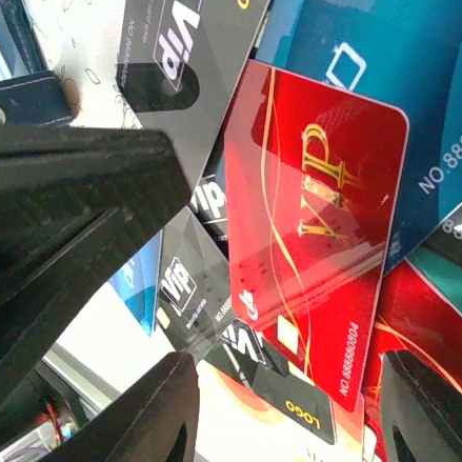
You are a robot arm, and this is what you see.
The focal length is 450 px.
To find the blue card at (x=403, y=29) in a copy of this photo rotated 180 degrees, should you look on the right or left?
Left.
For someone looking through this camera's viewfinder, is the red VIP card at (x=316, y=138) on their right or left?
Right.
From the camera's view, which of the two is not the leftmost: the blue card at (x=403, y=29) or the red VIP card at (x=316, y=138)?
The blue card.
